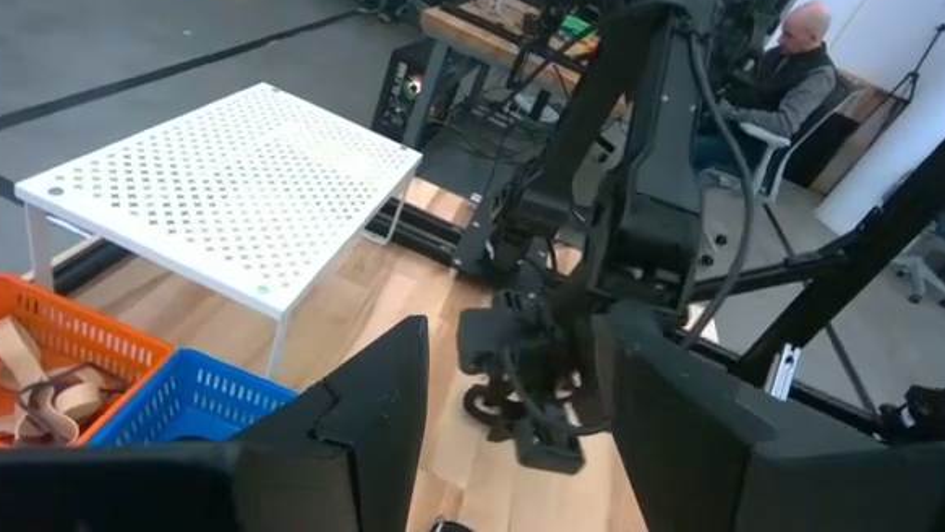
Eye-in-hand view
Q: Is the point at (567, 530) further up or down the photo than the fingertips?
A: down
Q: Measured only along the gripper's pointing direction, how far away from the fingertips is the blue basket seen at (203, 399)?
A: about 26.1 cm
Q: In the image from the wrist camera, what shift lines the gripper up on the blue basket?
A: 23.1 cm to the left, then 21.0 cm down
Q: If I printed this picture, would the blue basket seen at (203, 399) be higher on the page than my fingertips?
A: no
